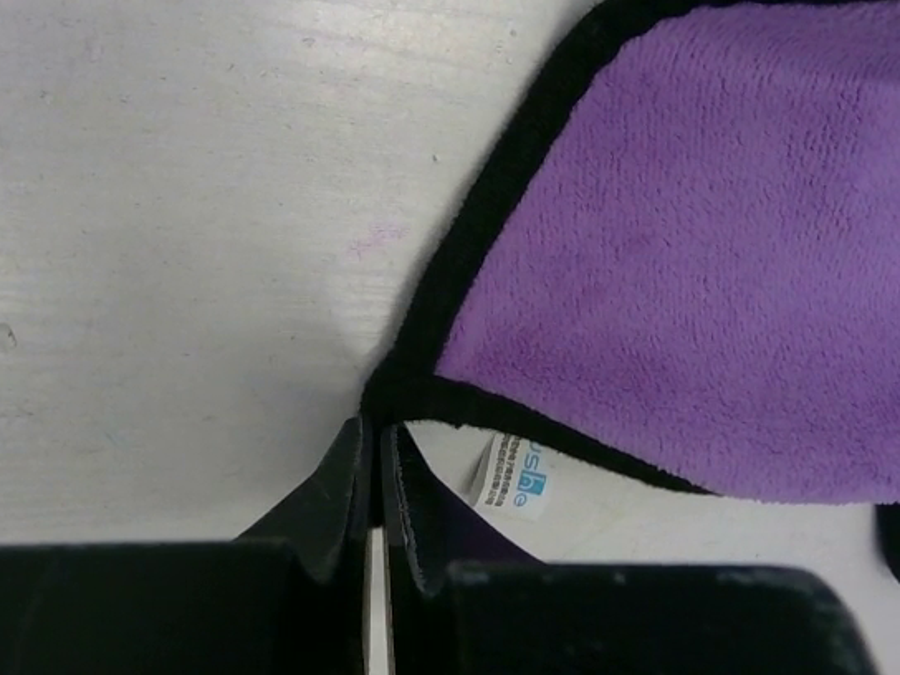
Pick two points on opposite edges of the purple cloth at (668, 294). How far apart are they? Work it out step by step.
Real span ≈ 10.5 cm
Endpoints: (668, 20), (668, 470)
Span in the image = 470 - 20 = 450 px
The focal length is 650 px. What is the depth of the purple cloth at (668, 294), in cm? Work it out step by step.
Distance from the camera = focal length × real span / span in the image = 650 × 10.5 / 450 = 15.2 cm
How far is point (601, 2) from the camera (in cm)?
12.7
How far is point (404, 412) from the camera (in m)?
0.148
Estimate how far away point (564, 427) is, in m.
0.158
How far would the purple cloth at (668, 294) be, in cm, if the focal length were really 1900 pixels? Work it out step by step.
Distance from the camera = focal length × real span / span in the image = 1900 × 10.5 / 450 = 44.3 cm
